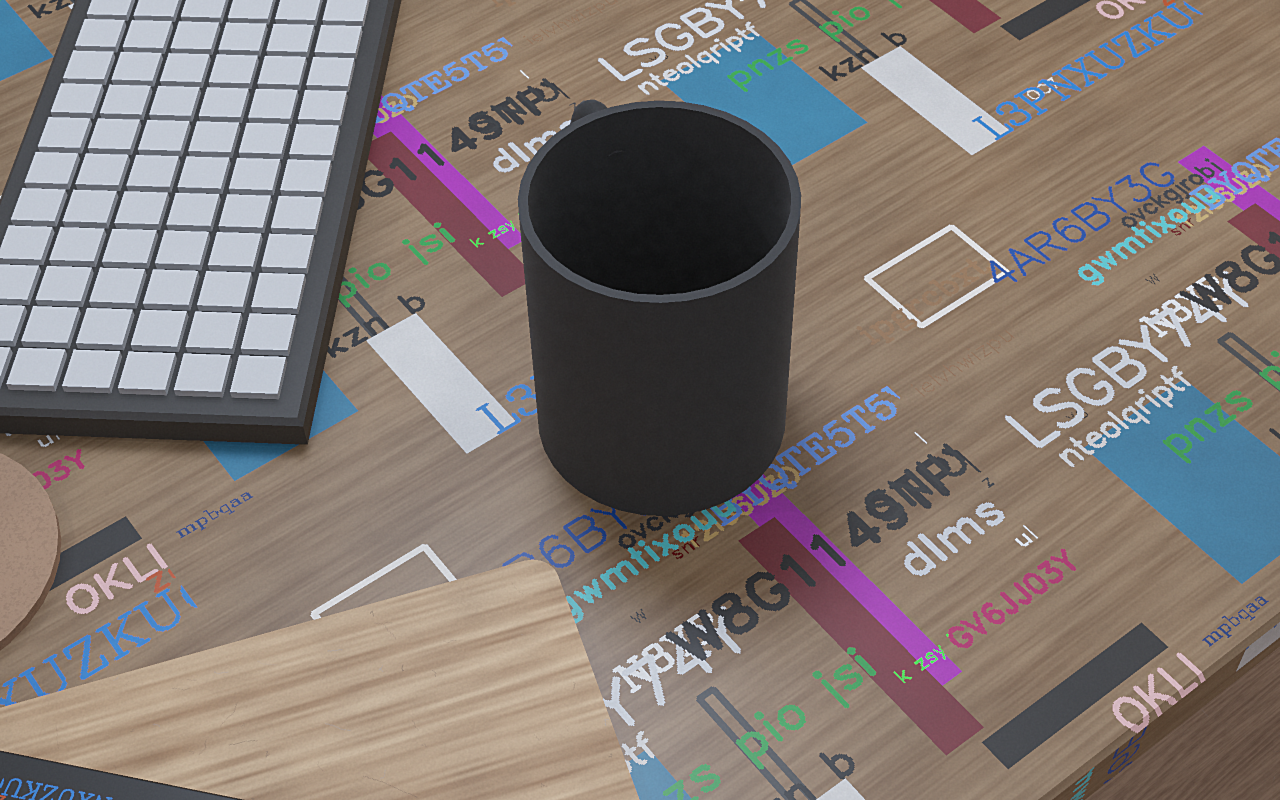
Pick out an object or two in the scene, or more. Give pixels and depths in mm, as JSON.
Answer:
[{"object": "mug", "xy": [669, 361], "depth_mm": 557}]

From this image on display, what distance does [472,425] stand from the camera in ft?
2.110

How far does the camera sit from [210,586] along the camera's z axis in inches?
23.77

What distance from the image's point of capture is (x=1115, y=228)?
0.696 m

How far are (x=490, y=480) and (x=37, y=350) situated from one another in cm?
16.2

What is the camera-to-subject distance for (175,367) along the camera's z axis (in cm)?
64.3

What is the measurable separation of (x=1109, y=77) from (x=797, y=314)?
0.586ft

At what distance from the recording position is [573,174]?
0.595 meters

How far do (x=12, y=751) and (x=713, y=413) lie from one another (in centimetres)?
23.3

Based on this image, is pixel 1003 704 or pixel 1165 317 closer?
pixel 1003 704

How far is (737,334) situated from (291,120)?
243mm

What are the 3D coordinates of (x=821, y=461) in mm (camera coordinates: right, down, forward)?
(60, 21, 631)

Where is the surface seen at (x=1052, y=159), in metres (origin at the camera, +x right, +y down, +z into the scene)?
(0.157, -0.091, 0.719)

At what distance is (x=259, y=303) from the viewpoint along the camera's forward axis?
657 millimetres

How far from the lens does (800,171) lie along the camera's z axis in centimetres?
71.7

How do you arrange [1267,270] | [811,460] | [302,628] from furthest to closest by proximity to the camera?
[1267,270]
[811,460]
[302,628]

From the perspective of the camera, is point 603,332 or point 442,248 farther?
point 442,248

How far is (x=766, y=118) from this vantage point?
73.6cm
